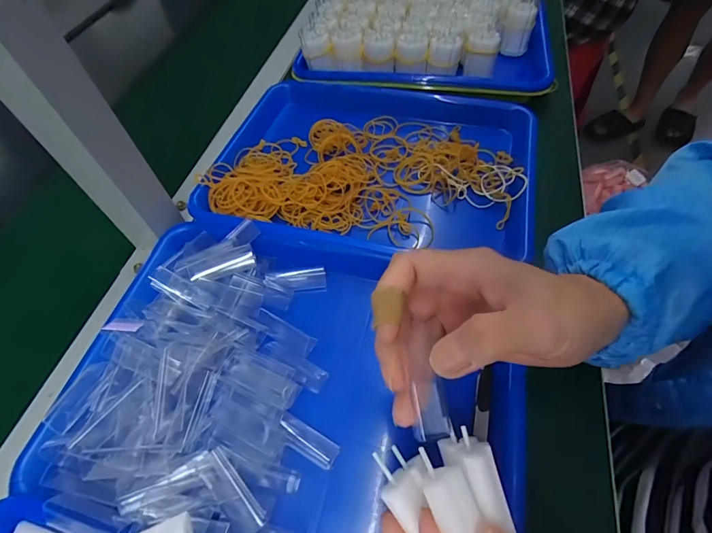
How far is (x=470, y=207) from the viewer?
1.262ft

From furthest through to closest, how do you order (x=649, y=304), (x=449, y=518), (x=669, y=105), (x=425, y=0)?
(x=669, y=105) > (x=425, y=0) > (x=649, y=304) > (x=449, y=518)

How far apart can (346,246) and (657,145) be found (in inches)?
63.59

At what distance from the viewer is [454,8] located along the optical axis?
48.1cm

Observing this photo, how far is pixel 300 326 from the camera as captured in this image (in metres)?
0.329

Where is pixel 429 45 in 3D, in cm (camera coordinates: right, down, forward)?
(8.9, -26.7, 45.8)

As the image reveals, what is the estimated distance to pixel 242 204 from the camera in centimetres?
37.5

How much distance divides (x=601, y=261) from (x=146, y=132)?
2.323m

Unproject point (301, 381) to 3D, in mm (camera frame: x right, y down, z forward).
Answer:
(-43, 90, 296)

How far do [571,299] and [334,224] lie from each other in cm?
23.2

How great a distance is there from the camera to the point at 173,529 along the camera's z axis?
21.1 cm

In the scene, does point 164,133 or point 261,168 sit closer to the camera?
point 261,168

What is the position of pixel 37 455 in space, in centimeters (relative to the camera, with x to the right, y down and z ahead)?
(-21.5, 12.7, 25.6)

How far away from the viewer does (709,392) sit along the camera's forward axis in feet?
0.746

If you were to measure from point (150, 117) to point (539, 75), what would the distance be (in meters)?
2.074

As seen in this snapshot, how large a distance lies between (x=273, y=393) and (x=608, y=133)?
64.85 inches

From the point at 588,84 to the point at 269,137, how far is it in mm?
1053

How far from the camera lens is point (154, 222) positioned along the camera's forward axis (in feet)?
1.139

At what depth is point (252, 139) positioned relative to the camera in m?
0.544

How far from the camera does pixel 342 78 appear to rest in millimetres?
478

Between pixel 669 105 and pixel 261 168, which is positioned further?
pixel 669 105

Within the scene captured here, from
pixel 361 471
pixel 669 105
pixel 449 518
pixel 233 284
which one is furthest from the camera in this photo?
pixel 669 105

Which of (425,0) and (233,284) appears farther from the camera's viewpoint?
(425,0)
